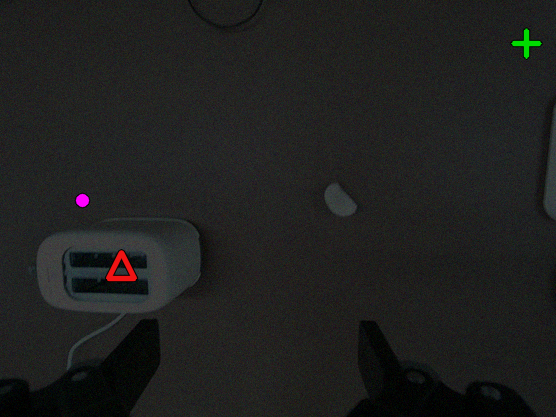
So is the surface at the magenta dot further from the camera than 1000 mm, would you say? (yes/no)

no

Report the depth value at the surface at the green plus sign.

roughly 566 mm

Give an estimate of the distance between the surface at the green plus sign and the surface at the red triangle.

roughly 775 mm

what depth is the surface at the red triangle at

roughly 563 mm

